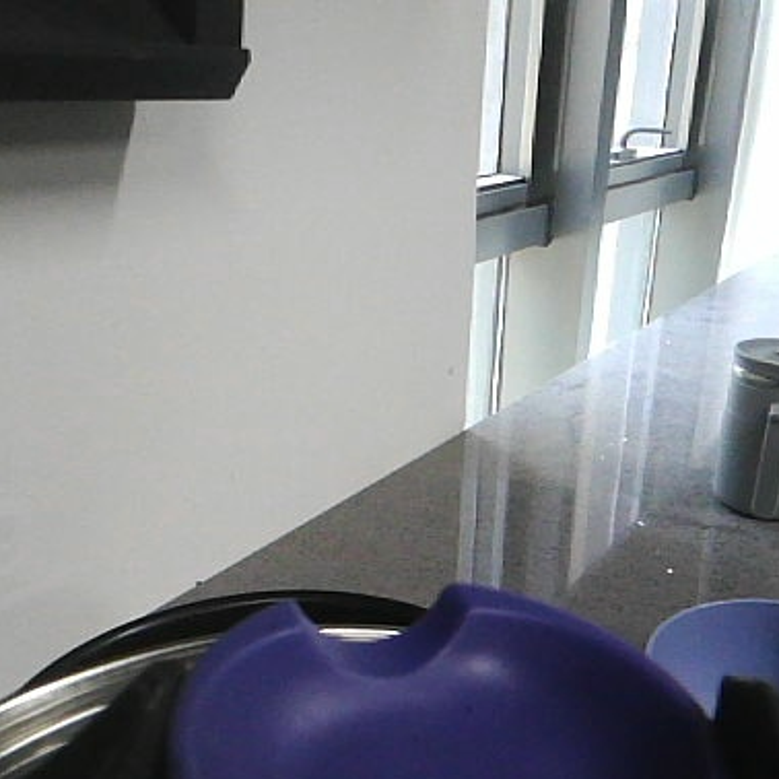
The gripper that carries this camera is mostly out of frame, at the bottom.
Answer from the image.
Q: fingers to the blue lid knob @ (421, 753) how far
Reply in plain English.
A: The separation between the fingertips and the blue lid knob @ (421, 753) measures 12 mm.
